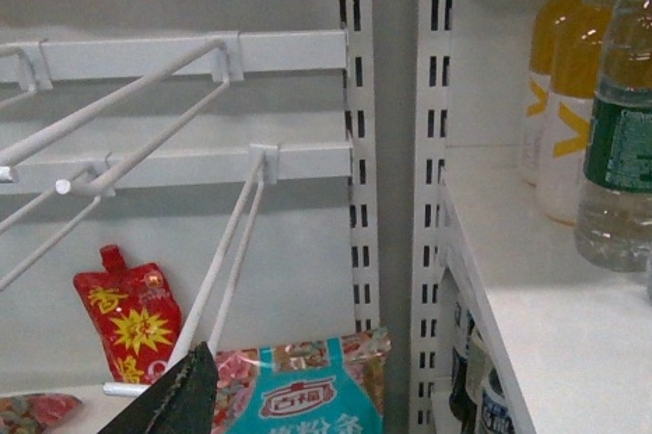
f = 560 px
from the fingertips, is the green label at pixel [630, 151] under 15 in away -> Yes.
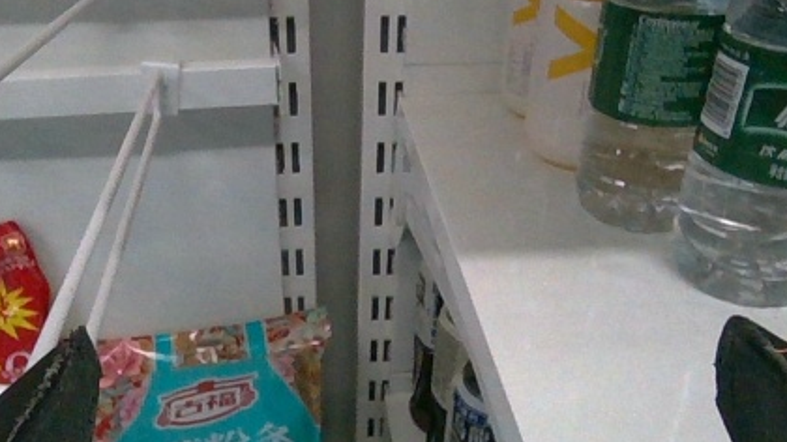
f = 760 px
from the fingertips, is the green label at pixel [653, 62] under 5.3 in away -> No.
